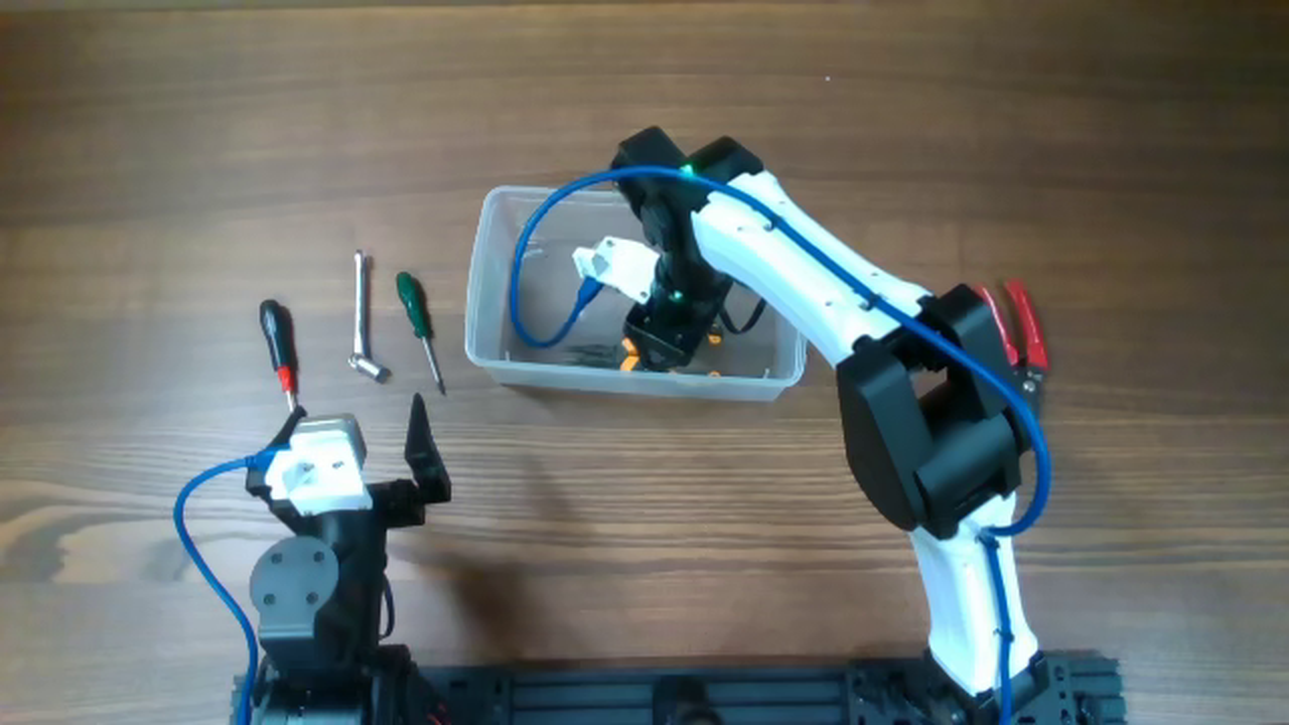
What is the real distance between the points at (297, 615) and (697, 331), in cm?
39.4
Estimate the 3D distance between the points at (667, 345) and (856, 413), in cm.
28.6
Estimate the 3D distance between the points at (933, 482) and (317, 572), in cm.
38.4
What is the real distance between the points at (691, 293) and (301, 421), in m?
0.34
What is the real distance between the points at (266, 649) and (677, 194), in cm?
39.7
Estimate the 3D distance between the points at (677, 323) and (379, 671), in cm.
36.3
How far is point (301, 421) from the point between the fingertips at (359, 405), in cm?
4.9
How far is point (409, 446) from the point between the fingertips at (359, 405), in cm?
8.4
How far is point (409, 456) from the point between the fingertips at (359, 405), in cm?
9.3
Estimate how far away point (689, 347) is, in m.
0.79
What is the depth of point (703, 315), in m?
0.79
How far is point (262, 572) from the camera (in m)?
0.58
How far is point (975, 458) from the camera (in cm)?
53.5
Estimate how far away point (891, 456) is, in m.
0.51
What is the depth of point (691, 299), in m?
0.76
